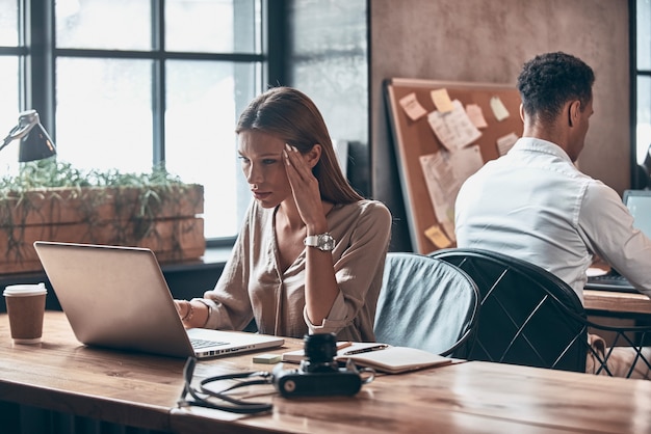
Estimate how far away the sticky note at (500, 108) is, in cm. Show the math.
Opposite edges: (492, 96), (504, 119)
True size ≈ 11.7 cm
Apparent size = √((504 − 492)² + (119 − 96)²) = 26 px
Focal length ≈ 1020 px
Depth = focal length × true size ÷ apparent size = 1020 × 11.7 ÷ 26 = 459.0 cm
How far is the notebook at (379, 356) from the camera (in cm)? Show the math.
Opposite edges: (283, 354), (452, 361)
True size ≈ 33.1 cm
Apparent size = √((452 − 283)² + (361 − 354)²) = 169 px
Depth = focal length × true size ÷ apparent size = 1020 × 33.1 ÷ 169 = 199.8 cm
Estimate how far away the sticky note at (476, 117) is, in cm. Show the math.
Opposite edges: (471, 103), (481, 129)
True size ≈ 12.0 cm
Apparent size = √((481 − 471)² + (129 − 103)²) = 28 px
Depth = focal length × true size ÷ apparent size = 1020 × 12.0 ÷ 28 = 437.1 cm
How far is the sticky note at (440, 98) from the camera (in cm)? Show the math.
Opposite edges: (436, 89), (447, 112)
True size ≈ 10.8 cm
Apparent size = √((447 − 436)² + (112 − 89)²) = 25 px
Depth = focal length × true size ÷ apparent size = 1020 × 10.8 ÷ 25 = 440.6 cm
